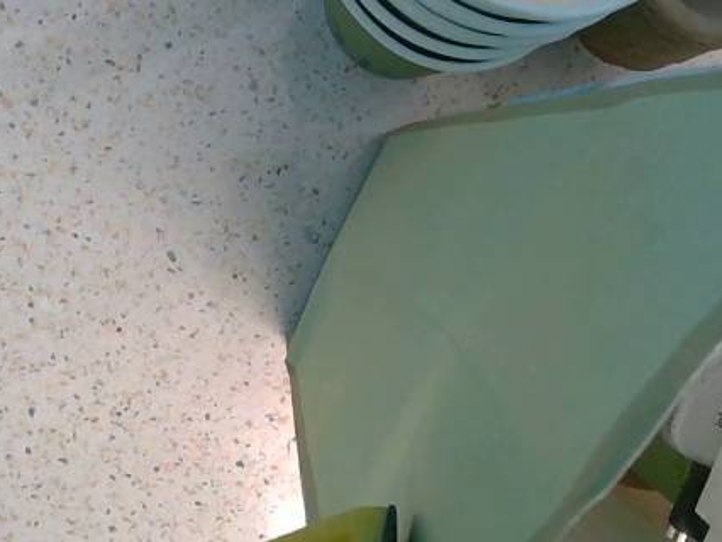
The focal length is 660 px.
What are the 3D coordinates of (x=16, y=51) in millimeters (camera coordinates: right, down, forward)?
(-144, -92, 287)

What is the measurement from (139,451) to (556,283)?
0.903ft

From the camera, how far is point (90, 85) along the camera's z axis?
0.292m

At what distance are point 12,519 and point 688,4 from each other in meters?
0.358

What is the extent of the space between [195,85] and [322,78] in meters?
0.056

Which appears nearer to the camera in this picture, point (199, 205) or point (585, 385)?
point (585, 385)

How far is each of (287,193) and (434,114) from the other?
0.259 feet

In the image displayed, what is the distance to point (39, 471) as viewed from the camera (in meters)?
0.308

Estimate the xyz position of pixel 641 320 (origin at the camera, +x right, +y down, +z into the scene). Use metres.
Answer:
(0.029, 0.005, 0.066)

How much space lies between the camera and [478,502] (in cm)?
7.5

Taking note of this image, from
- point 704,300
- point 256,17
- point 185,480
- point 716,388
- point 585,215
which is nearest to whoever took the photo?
point 704,300

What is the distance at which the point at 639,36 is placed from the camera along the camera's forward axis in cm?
24.2

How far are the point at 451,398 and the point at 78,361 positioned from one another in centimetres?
25.2

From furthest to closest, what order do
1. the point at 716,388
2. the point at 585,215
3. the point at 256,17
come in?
1. the point at 256,17
2. the point at 716,388
3. the point at 585,215

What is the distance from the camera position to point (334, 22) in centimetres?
27.5

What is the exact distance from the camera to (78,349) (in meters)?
0.305

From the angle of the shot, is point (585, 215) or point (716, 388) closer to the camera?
point (585, 215)

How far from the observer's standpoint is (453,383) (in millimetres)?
100

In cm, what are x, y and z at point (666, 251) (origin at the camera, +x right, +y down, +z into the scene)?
(3.3, -0.2, 6.9)

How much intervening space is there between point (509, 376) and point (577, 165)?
0.121 feet

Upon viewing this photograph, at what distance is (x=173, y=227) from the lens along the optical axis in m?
0.304

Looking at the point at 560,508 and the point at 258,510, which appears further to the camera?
the point at 258,510

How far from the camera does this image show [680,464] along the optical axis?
0.518ft
